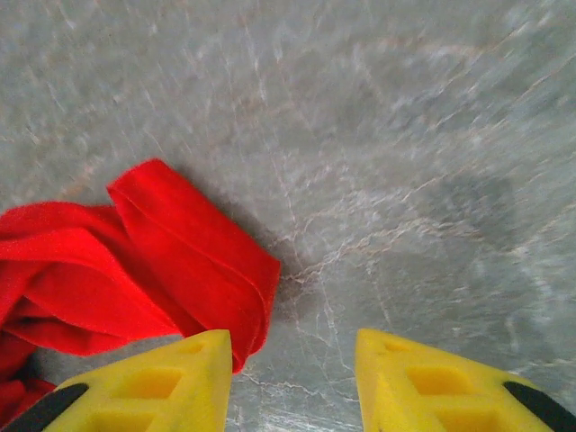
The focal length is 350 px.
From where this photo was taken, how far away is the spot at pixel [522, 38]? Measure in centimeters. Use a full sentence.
Seen from the camera, the spot at pixel [522, 38] lies at a depth of 11.9 centimeters.
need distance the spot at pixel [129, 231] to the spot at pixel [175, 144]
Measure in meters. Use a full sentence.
The 3D distance between the spot at pixel [129, 231] and the spot at pixel [175, 144] comes to 0.055 meters.
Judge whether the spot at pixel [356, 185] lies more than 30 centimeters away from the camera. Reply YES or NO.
NO.
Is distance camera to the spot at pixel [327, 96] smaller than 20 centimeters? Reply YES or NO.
YES.
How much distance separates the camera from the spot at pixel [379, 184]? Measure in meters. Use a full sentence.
From where the picture was taken, the spot at pixel [379, 184] is about 0.141 meters away.
